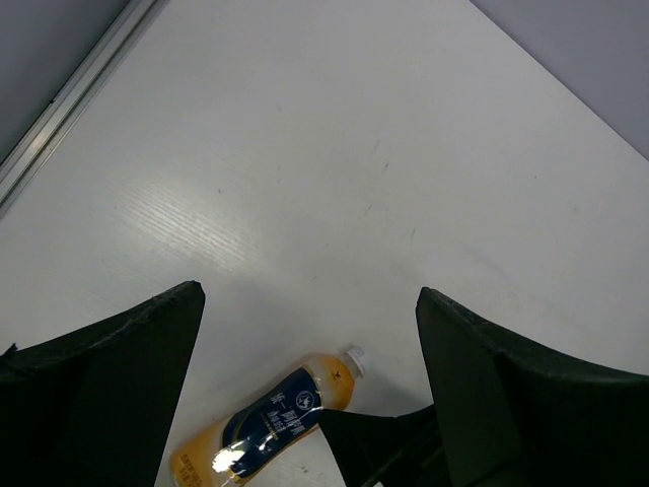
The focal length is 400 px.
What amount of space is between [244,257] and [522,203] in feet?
1.225

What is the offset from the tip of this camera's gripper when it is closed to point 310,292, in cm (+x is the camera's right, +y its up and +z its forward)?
(-0.9, -3.4, 29.7)

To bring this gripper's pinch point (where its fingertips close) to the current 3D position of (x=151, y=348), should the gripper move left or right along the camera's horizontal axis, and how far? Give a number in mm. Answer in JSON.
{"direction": "left", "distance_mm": 40}

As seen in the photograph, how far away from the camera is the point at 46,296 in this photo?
0.374 meters

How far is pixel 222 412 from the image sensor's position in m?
0.415

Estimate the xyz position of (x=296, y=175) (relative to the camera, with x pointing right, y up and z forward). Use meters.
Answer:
(-0.031, 0.081, 0.448)

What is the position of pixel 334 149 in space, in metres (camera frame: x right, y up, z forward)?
(0.011, 0.113, 0.461)

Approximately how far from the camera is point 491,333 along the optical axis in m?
0.098

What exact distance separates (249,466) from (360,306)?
7.81 inches

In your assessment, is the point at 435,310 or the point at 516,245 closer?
the point at 435,310

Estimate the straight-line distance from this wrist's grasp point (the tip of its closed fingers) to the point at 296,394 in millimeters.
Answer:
266

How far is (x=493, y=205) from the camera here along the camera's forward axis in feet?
1.702

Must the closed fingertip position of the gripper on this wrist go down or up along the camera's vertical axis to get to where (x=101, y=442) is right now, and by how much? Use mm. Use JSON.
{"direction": "down", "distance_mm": 24}

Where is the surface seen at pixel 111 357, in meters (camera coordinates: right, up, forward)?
(-0.045, -0.023, 0.084)

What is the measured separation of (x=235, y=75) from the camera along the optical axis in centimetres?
43.3

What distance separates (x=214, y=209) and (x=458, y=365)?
1.170 feet

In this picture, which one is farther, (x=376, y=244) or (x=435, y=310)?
(x=376, y=244)

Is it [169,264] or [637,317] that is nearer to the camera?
[169,264]

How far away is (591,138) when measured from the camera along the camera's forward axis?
57.1 centimetres

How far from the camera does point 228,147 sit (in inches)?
16.84

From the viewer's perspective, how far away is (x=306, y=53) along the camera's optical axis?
1.500 ft

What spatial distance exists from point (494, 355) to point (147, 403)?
0.086 meters

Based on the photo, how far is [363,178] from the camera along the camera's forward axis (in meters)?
0.470

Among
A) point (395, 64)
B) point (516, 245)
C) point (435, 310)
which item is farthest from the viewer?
point (516, 245)

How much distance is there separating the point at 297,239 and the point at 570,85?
45.2cm

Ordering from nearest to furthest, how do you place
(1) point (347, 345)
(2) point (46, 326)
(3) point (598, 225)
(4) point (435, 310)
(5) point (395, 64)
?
1. (4) point (435, 310)
2. (2) point (46, 326)
3. (1) point (347, 345)
4. (5) point (395, 64)
5. (3) point (598, 225)

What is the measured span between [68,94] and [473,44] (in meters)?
0.482
